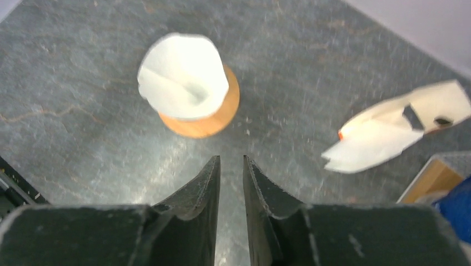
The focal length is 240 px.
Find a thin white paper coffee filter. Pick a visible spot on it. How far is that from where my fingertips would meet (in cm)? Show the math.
Where the fingertips would meet: pixel (231, 161), depth ≈ 14.9 cm
Thin white paper coffee filter: pixel (184, 85), depth ≈ 30.7 cm
Forward = object depth - fingertip depth = 30.7 - 14.9 = 15.8 cm
Right of the fingertips ≈ -6.3 cm
Down from the fingertips ≈ -7.9 cm
Total distance = √(forward² + right² + down²) = √(15.8² + (-6.3)² + (-7.9)²) = 18.8 cm
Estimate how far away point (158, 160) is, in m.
0.472
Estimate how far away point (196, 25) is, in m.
0.516
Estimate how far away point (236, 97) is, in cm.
33.2
